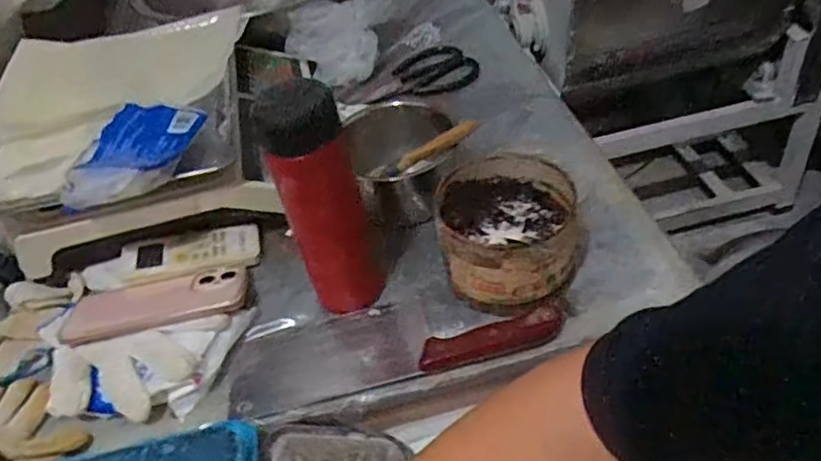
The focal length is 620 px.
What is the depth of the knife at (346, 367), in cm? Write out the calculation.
Edges: (232, 388), (437, 338)
Physical span across the line of sight ≈ 18.3 cm
Span in pixels = √((437 - 232)² + (388 - 338)²) = 211 px
Depth = focal length · physical span / span in pixels = 620 · 18.3 / 211 = 53.8 cm
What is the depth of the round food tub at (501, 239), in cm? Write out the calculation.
Edges: (509, 153), (509, 306)
Physical span across the line of sight ≈ 13.8 cm
Span in pixels = 306 - 153 = 153 px
Depth = focal length · physical span / span in pixels = 620 · 13.8 / 153 = 55.9 cm
